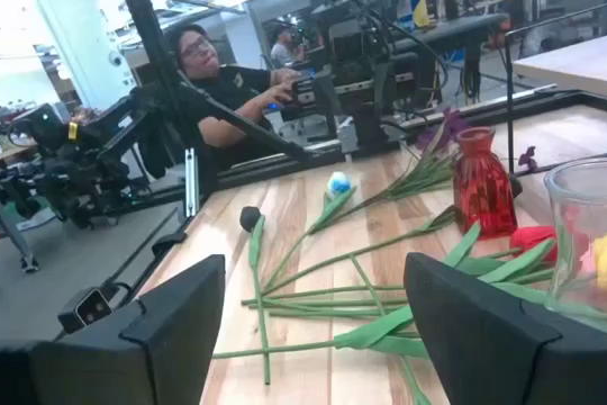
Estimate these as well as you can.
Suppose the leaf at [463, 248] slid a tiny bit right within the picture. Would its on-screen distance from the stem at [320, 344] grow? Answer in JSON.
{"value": "yes"}
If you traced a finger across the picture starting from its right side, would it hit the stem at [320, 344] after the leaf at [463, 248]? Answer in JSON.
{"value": "yes"}
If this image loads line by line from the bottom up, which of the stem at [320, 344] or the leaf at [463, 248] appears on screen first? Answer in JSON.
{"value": "the stem"}
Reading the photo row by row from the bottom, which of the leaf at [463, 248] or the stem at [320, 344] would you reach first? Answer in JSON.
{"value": "the stem"}
